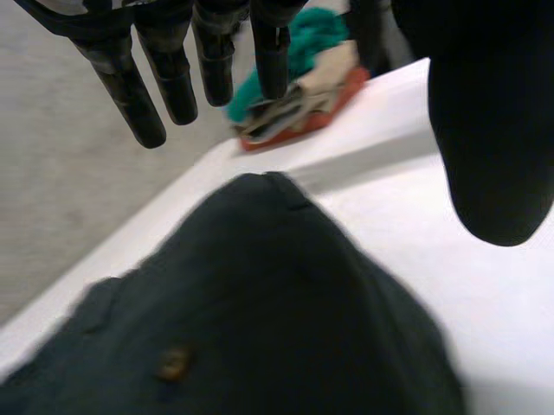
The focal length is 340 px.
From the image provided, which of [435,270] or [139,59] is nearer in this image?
[435,270]

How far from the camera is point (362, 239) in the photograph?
0.853ft

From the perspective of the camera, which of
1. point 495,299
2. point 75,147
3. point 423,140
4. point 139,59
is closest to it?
point 495,299

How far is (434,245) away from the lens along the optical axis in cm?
21.7

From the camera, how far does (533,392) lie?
0.422ft

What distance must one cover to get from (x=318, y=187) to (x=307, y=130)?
0.23 meters

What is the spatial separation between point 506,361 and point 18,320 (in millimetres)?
642

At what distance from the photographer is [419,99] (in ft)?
1.49

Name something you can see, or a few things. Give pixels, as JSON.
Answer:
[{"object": "dark cloth", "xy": [277, 320]}]

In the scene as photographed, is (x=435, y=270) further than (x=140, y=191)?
No

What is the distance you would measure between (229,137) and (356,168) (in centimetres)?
70.3

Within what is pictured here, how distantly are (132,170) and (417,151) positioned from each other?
0.62 meters

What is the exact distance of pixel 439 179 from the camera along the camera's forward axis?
0.28 meters

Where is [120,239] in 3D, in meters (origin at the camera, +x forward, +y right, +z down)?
(0.619, -0.287, 0.054)

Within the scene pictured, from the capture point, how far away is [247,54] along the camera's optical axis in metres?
1.13

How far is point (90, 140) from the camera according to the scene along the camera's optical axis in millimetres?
692

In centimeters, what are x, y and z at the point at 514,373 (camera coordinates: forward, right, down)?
(13.7, 9.6, 6.6)

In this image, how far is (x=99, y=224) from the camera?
0.68 metres
